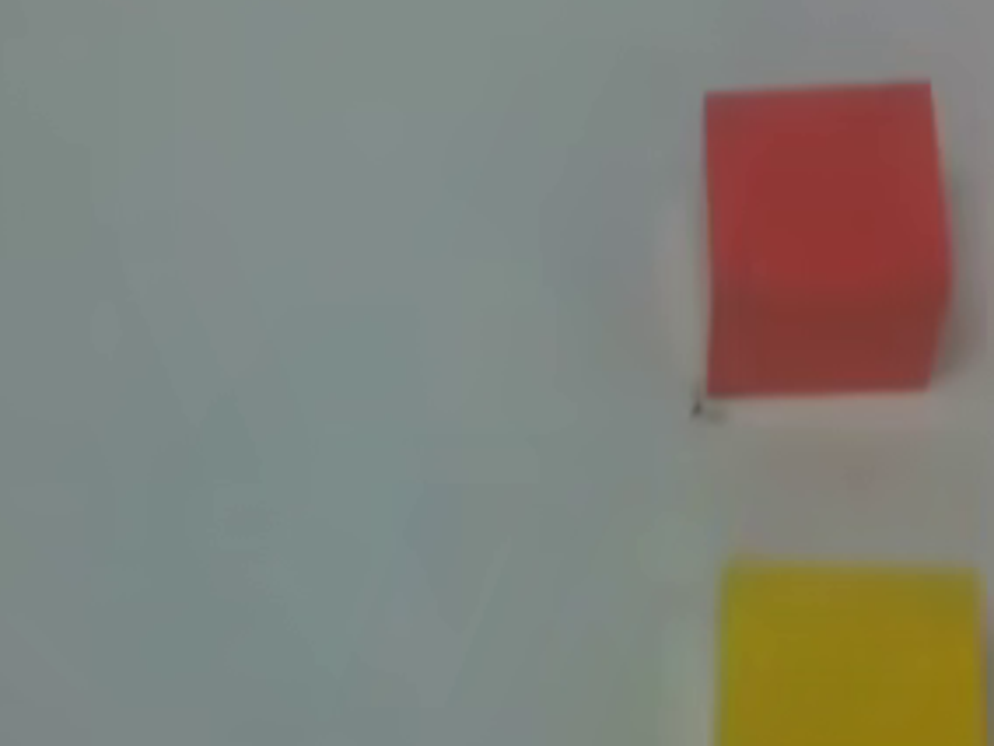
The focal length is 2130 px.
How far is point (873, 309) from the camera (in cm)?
36.8
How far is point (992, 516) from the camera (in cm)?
38.0
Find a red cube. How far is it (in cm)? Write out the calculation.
Position in the image: (824, 232)
Edges: (828, 90), (832, 395)
Apparent size = √((832 - 828)² + (395 - 90)²) = 305 px
Real size ≈ 5.5 cm
Distance = focal length × real size / apparent size = 2130 × 5.5 / 305 = 38.4 cm
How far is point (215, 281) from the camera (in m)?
0.426
